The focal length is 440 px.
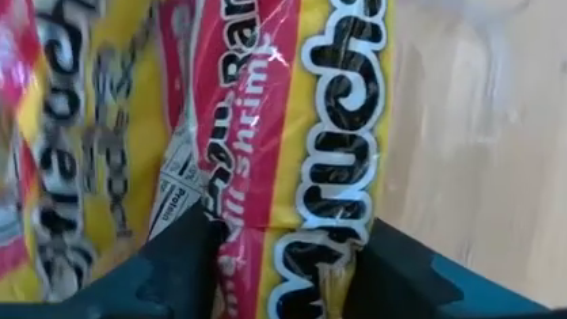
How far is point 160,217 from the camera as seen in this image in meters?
0.107

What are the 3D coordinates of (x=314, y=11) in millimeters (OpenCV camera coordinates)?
(5, -27, 80)

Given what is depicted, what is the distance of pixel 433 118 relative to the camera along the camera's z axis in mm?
198

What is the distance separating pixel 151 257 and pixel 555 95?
196 millimetres

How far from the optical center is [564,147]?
0.204 m

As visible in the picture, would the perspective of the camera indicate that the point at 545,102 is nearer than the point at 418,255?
No

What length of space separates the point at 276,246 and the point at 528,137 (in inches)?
6.46

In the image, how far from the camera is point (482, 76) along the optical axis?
0.655 ft

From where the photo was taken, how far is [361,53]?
80 millimetres

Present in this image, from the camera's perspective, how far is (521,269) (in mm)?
203

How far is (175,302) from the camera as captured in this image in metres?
0.060

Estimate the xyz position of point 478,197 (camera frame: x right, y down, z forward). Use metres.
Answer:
(0.082, 0.016, 0.200)

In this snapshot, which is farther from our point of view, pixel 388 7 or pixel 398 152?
pixel 398 152

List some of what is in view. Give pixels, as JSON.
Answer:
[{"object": "upright green-trim packet", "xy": [92, 64]}]

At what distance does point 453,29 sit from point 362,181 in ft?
0.473

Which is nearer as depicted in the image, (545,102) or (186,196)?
(186,196)

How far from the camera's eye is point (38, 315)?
33 millimetres
